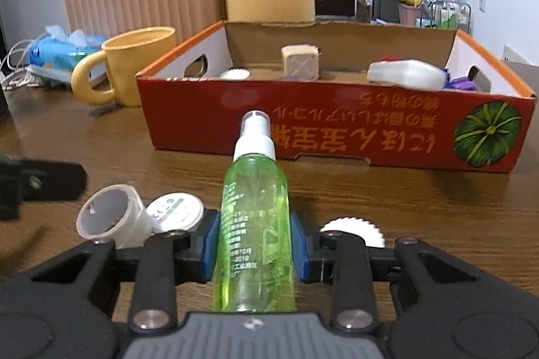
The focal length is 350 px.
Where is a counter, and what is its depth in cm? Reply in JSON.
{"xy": [487, 242], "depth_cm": 17.9}
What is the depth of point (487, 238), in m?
0.183
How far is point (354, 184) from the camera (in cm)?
24.6
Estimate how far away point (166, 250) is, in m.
0.086
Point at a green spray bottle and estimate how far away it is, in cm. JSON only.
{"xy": [254, 233], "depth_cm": 12.0}
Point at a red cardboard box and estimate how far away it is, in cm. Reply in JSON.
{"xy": [328, 133], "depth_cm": 25.6}
